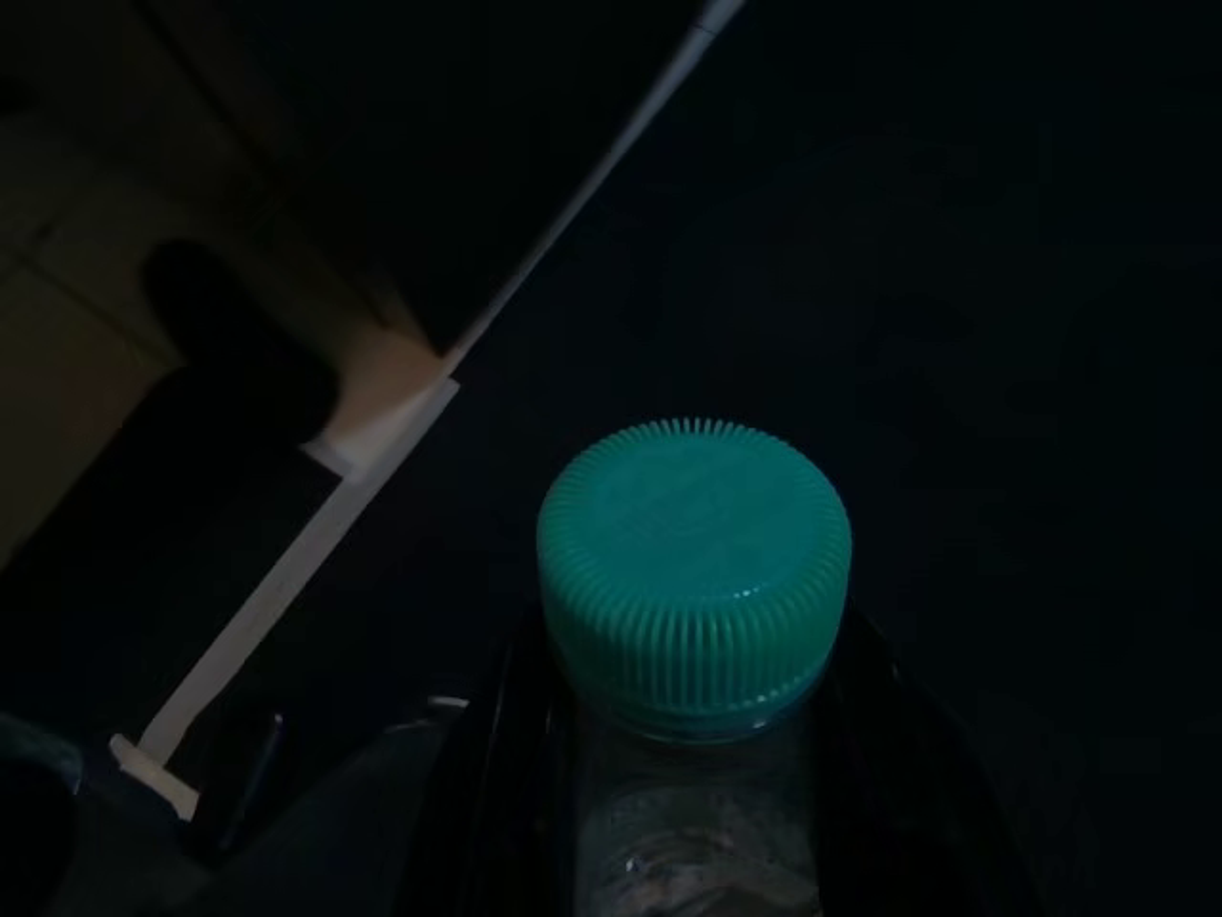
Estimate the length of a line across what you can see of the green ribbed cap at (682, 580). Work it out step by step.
True size ≈ 2.8 cm
Endpoints: (541, 580), (846, 580)
Size in pixels = 846 - 541 = 305 px
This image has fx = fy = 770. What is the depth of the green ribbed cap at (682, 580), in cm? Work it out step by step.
Distance = focal length × true size / size in pixels = 770 × 2.8 / 305 = 7.1 cm
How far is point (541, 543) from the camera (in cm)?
7.4
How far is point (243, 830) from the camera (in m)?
0.543
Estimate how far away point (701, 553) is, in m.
0.069
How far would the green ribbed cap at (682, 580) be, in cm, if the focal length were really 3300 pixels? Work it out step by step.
Distance = focal length × true size / size in pixels = 3300 × 2.8 / 305 = 30.3 cm
